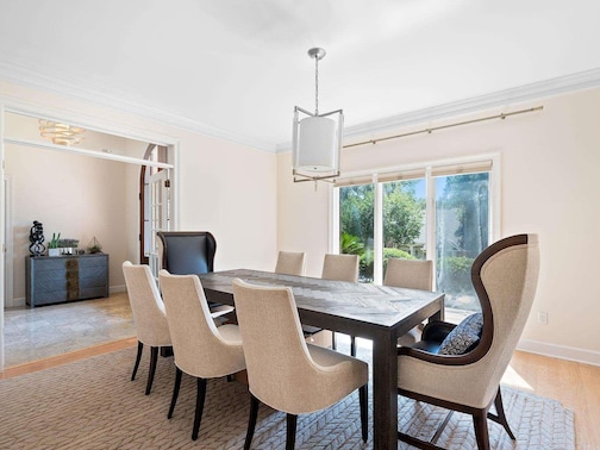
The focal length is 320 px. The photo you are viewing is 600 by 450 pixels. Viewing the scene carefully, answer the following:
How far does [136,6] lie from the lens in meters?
2.14

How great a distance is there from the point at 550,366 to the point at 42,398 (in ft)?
13.3

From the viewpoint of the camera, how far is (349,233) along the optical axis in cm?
463

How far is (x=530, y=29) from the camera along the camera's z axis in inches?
85.2

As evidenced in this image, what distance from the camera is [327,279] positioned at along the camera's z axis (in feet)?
10.5

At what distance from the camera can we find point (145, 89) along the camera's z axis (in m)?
3.42

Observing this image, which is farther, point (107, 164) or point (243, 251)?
point (107, 164)

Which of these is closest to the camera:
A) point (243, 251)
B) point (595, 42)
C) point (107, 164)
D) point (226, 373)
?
point (226, 373)

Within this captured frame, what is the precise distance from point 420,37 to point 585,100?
177 centimetres

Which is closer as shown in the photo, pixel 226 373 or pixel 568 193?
pixel 226 373

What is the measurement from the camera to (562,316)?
285 centimetres

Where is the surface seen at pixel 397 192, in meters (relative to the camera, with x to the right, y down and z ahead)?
(1.28, -0.43, 4.14)

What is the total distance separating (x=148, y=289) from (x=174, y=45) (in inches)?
72.5

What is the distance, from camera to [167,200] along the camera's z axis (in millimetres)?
4323

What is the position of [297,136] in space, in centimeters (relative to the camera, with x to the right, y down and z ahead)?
(-1, -67, 247)

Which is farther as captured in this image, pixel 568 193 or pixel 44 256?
pixel 44 256

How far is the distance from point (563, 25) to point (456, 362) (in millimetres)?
2377

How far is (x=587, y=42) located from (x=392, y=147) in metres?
2.07

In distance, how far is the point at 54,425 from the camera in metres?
2.09

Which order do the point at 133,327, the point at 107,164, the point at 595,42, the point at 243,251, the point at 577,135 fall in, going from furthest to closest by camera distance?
the point at 107,164, the point at 243,251, the point at 133,327, the point at 577,135, the point at 595,42

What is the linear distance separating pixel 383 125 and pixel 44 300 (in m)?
5.70

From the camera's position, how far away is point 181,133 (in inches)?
167

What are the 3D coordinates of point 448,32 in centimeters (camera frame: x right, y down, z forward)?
(106, -137, 224)
